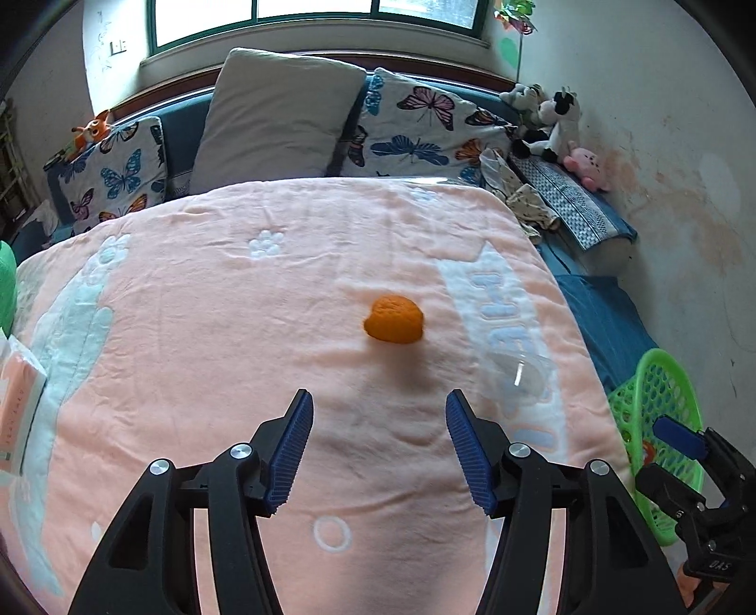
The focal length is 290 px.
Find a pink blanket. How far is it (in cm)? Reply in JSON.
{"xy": [236, 331], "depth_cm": 23.0}
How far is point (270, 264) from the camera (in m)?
0.28
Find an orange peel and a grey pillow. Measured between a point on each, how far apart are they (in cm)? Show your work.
Orange peel: pixel (393, 320), depth ≈ 22.8 cm
Grey pillow: pixel (279, 114), depth ≈ 71.0 cm
Gap in the image plane ≈ 72.8 cm
Depth gap = 71.0 − 22.8 = 48.2 cm
Distance = √(gap in the image plane² + depth gap²) = √(72.8² + 48.2²) = 87.3 cm
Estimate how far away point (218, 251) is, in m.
0.28
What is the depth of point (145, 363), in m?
0.20
